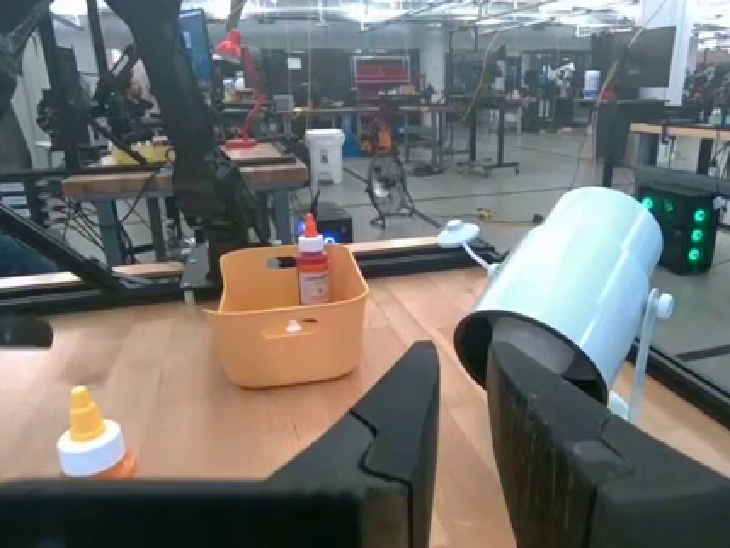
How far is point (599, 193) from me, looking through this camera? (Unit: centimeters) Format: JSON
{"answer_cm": 39.5}
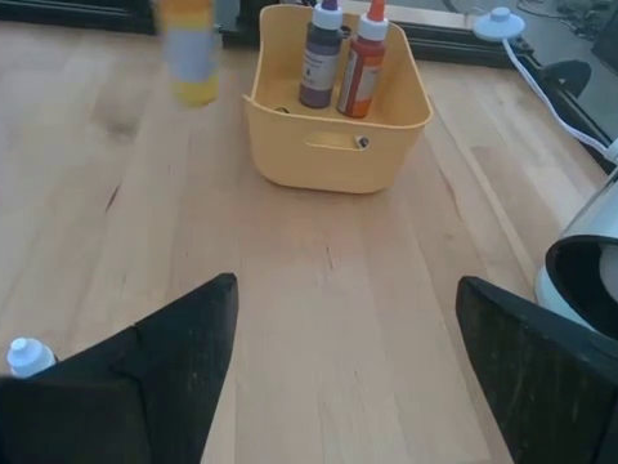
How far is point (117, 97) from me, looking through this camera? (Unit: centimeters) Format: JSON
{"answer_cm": 40.1}
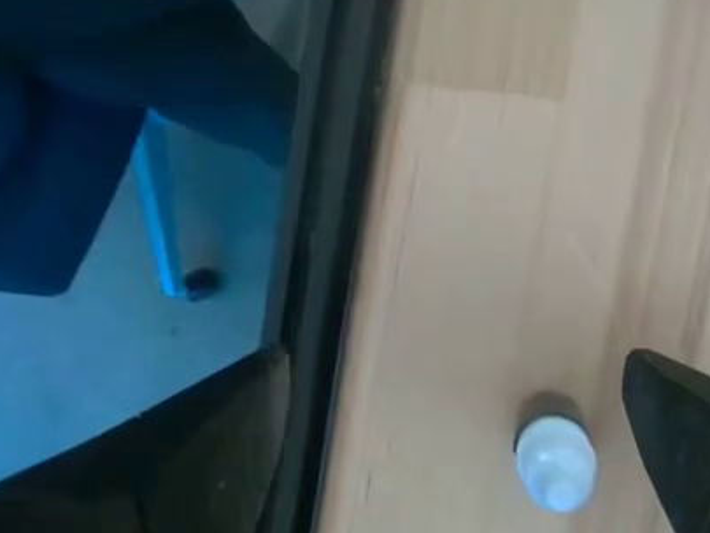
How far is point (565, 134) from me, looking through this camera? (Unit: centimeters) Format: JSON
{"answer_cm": 14.5}
